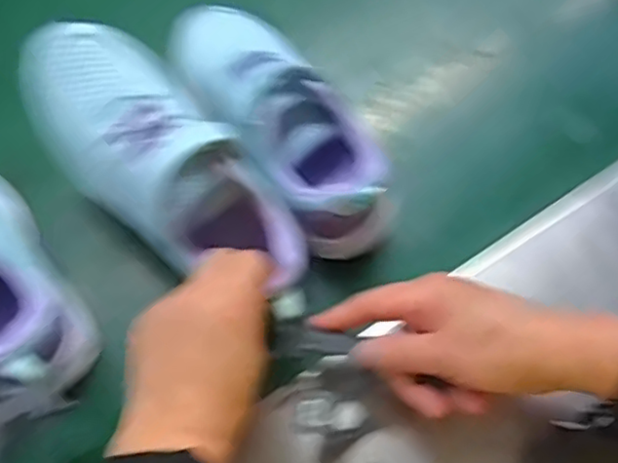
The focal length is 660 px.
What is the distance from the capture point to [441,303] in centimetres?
35.8

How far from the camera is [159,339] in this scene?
0.339 metres

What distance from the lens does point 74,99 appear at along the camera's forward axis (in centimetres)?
39.6

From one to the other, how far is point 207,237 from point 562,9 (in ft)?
1.390

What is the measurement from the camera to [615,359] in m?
0.330

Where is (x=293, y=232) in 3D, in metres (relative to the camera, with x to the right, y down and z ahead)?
(-0.010, 0.002, 0.421)

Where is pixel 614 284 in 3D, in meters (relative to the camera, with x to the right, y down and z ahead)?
(0.202, 0.037, 0.447)

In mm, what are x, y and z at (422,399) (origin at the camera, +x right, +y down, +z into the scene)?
(62, 94, 365)

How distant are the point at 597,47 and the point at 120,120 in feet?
1.492

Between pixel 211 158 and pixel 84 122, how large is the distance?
80 mm

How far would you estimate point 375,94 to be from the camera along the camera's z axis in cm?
52.7

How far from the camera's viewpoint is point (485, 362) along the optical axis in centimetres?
34.5

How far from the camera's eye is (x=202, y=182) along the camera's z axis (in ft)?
1.270

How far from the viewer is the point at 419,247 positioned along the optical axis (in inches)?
19.71

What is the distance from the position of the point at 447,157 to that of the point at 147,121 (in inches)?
9.41

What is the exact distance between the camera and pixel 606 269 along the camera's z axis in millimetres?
447

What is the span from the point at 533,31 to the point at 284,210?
1.223 feet

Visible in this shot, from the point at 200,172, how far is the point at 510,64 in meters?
0.265
